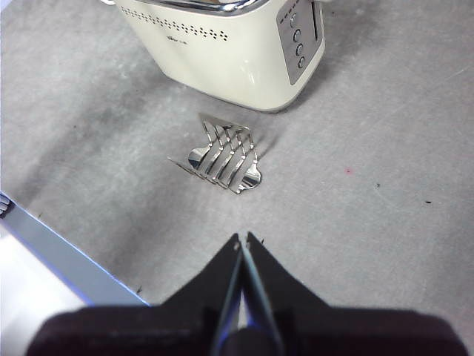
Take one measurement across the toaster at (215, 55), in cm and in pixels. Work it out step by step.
Physical size ≈ 23.8 cm
Edges: (152, 55), (321, 55)
Size in pixels = 321 - 152 = 169 px
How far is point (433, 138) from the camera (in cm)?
38.9
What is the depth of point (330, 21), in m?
0.51
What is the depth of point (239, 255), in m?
0.11
